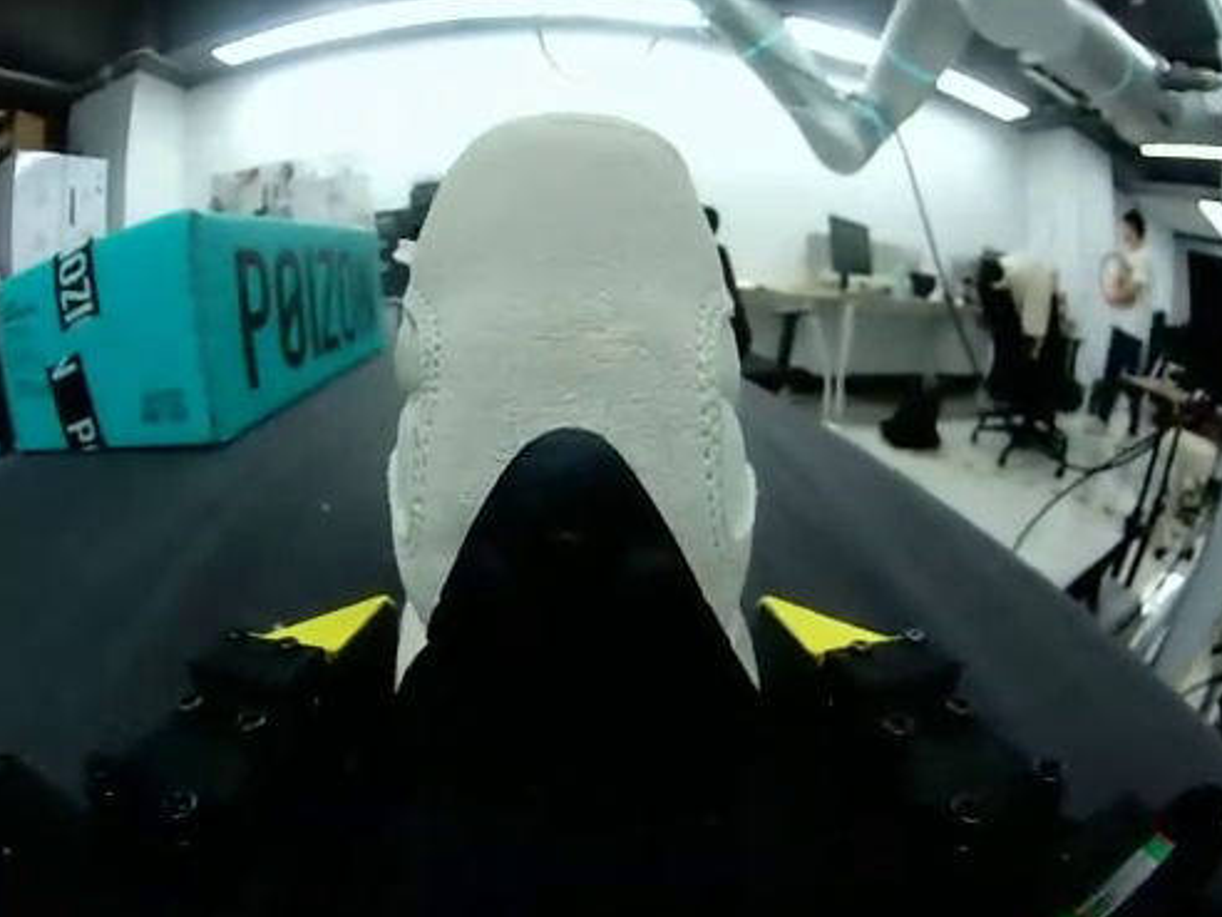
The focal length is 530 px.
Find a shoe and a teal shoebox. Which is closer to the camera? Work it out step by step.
Shoe: at (567, 301), depth ~ 6.9 cm
Teal shoebox: at (170, 331), depth ~ 26.0 cm
Compare the depths: 6.9 < 26.0
Closer: shoe
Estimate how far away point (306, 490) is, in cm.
23.2
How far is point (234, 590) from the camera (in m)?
0.15
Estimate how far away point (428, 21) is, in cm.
243.3
